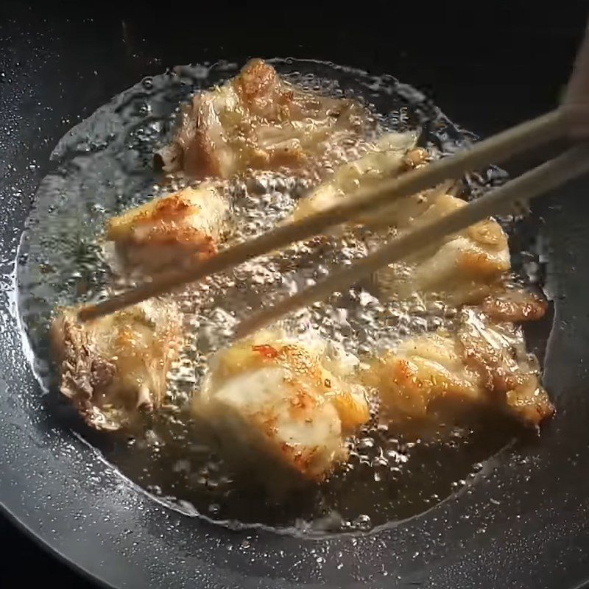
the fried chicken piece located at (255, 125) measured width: 1.7 inches
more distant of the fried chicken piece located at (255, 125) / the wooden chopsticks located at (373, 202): The fried chicken piece
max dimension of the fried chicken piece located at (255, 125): 3.5 inches
